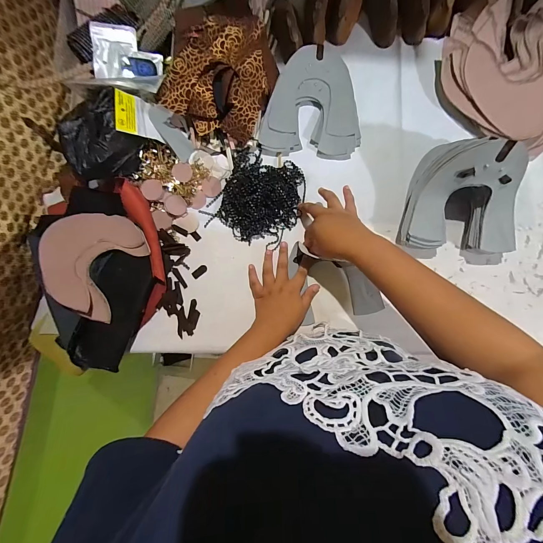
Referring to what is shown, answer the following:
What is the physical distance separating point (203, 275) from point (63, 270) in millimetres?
216

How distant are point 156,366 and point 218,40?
1152 mm

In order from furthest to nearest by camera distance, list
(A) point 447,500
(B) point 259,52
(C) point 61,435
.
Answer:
(C) point 61,435, (B) point 259,52, (A) point 447,500

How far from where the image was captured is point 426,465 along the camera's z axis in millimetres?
144

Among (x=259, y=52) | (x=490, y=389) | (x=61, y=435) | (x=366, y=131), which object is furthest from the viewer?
(x=61, y=435)

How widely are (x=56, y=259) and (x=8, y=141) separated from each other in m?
0.20

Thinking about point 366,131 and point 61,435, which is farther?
point 61,435

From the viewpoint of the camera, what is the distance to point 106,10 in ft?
1.58

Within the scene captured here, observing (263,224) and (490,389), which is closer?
(490,389)

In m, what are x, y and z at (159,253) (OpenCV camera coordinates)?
(-0.181, -0.029, 0.454)

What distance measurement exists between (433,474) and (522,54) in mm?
666

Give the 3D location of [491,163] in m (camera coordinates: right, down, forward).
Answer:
(0.302, -0.148, 0.383)

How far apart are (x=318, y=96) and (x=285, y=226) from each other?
24.9cm

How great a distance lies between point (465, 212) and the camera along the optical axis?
48.3 cm

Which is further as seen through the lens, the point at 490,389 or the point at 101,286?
the point at 101,286

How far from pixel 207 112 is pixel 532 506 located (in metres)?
0.55

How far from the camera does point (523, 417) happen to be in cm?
15.4

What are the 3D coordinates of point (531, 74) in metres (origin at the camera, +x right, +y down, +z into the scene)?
(0.425, -0.322, 0.456)

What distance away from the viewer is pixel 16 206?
46.7cm

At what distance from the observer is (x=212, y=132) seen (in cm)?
49.0

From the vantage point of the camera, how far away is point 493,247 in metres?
0.44

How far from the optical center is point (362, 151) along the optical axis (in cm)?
50.4

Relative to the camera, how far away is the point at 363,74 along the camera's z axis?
0.51 metres
